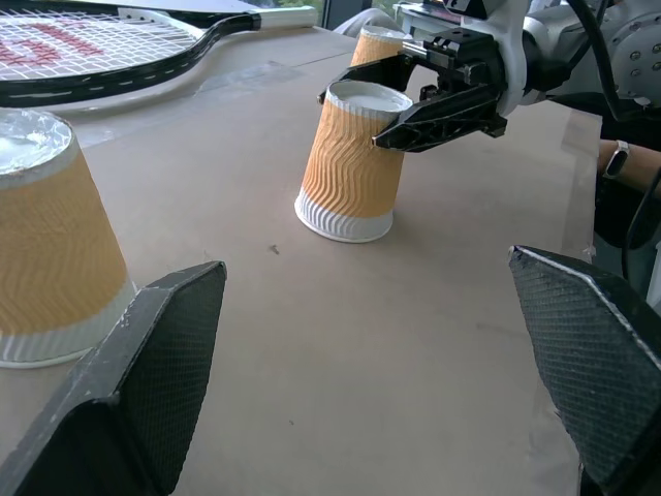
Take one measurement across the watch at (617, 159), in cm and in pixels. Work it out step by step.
Actual size ~ 5.9 cm
Opposite edges: (609, 178), (625, 142)
Size in the image = sqrt((625 - 609)**2 + (178 - 142)**2) = 39 px
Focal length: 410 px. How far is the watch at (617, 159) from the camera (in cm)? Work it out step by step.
Distance = focal length * actual size / size in the image = 410 * 5.9 / 39 = 62.0 cm
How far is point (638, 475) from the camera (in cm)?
6.3
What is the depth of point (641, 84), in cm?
29.3
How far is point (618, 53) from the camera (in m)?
0.287
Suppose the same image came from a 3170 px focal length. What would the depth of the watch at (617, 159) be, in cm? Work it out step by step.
Distance = focal length * actual size / size in the image = 3170 * 5.9 / 39 = 479.6 cm
